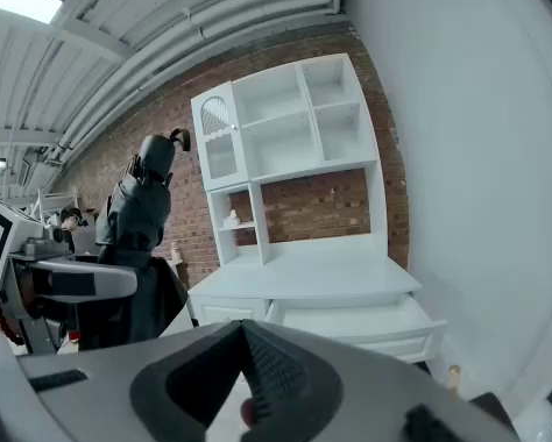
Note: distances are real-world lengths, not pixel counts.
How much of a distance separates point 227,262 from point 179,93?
1.69 m

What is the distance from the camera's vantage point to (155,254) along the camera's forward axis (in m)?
1.59

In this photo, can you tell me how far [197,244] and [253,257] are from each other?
0.61m

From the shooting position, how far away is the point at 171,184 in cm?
147.4

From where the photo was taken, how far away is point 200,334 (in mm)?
80

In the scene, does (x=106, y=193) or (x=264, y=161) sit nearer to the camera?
(x=264, y=161)

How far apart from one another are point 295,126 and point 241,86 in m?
0.45

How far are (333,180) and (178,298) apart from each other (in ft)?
4.13

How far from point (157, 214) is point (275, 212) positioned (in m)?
1.19

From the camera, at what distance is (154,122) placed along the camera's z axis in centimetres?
144.6

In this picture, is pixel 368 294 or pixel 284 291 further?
pixel 284 291

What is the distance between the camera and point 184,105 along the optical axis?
1.38 m

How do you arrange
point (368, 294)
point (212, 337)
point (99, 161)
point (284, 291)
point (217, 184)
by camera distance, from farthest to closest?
point (99, 161) > point (217, 184) > point (284, 291) > point (368, 294) > point (212, 337)

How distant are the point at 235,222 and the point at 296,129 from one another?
0.76 m

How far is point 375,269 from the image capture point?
0.79 meters

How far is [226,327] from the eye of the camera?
0.303ft

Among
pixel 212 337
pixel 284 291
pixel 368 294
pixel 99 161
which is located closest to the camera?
pixel 212 337

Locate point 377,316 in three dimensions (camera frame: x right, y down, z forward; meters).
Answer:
(0.419, 0.369, 0.617)

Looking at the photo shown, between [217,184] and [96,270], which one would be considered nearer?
[96,270]

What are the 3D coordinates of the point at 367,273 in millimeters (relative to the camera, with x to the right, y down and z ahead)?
(420, 232, 759)

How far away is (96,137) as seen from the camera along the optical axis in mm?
1628

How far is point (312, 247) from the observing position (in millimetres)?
1234

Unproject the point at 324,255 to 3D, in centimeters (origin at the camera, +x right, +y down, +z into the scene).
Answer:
(30.8, 21.3, 110.8)
